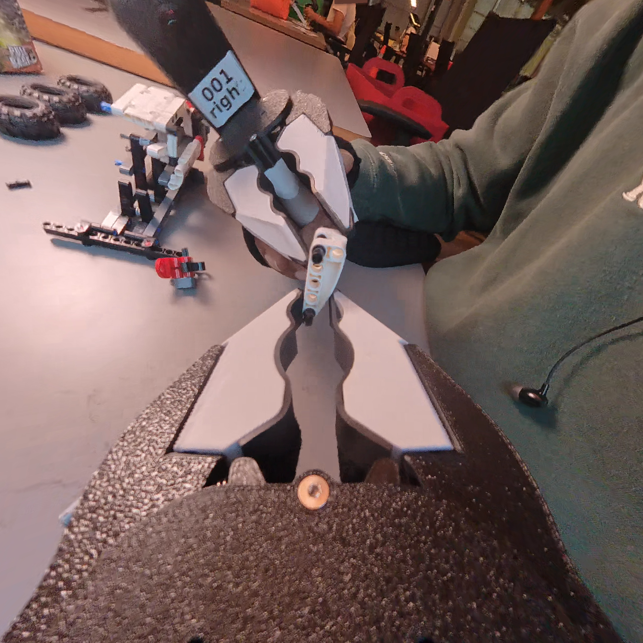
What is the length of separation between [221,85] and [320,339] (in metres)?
0.20

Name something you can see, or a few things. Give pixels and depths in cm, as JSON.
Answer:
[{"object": "white beam", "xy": [323, 271], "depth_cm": 11.6}, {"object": "half-built model", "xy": [153, 149], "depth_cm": 22.0}, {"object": "tiny black pin", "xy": [18, 184], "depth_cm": 23.9}, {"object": "grey table", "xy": [87, 348], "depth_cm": 17.4}]

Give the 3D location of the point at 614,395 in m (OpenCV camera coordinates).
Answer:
(0.165, 0.042, 0.152)

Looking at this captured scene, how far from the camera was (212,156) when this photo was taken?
0.20 meters

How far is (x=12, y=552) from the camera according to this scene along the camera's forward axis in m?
0.11

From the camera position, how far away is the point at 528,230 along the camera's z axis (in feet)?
0.75

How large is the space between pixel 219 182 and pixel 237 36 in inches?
40.64

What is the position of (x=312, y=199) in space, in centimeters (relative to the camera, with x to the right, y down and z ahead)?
(-0.7, -9.5, 21.1)

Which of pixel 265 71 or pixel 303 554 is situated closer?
pixel 303 554

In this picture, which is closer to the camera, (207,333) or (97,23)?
(207,333)

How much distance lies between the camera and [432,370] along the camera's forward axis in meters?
0.09

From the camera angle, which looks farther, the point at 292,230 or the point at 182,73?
the point at 182,73

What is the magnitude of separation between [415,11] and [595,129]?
20.413ft

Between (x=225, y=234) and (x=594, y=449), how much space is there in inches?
13.16

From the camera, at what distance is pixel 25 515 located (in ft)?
0.40

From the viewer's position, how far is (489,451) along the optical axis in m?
0.06

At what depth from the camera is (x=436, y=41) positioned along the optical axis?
380.5 cm

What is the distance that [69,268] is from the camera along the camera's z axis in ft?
0.68
